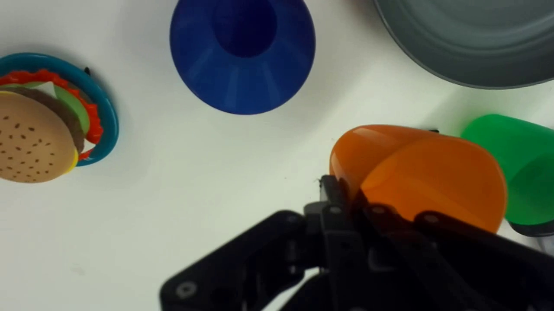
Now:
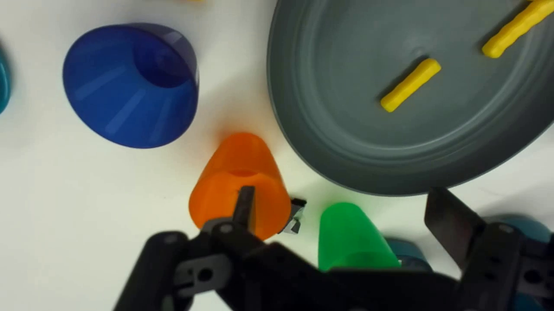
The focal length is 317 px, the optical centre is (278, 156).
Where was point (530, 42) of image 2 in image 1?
out of view
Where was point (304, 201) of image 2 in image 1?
[435, 130]
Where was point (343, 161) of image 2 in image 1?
[477, 60]
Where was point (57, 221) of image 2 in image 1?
[193, 236]
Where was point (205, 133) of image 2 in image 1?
[307, 91]
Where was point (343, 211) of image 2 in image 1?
[491, 123]
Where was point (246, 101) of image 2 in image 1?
[342, 36]
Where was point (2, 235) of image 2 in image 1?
[151, 265]
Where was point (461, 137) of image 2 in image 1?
out of view
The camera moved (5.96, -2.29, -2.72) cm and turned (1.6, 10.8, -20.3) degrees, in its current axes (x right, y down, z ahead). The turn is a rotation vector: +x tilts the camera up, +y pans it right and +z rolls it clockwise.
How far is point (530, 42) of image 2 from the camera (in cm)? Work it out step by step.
Same point in image 1: out of view, so can't triangulate
Estimated depth ≈ 26.3 cm
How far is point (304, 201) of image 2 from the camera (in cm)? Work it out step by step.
Same point in image 1: (435, 130)
Lens distortion: small
Without the rotation = (435, 130) rotated by (-1.6, -10.8, 20.3) degrees = (365, 182)
Parallax in x = 365 − 304 = 61 px
Pixels from centre = 365 − 278 = 87 px
Depth = (focal length × move right − pixels from centre × move ahead) / parallax = (317 × 5.96 − 87 × (-2.72)) / 61 = (1889.32 − (-236.64)) / 61 = 2125.96 / 61 = 34.9 cm
